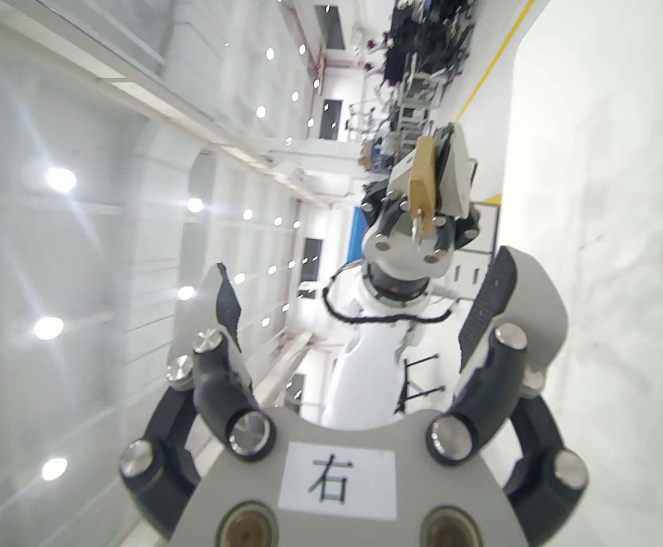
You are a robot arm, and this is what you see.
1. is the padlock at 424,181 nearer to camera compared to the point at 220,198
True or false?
True.
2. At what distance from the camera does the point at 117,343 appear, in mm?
Approx. 3382 millimetres.
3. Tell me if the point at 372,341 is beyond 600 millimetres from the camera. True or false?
False.
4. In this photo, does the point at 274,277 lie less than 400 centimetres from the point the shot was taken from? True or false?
False.
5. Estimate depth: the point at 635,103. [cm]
Approx. 18.9 centimetres.
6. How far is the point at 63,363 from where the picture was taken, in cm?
Approx. 283.7 centimetres.
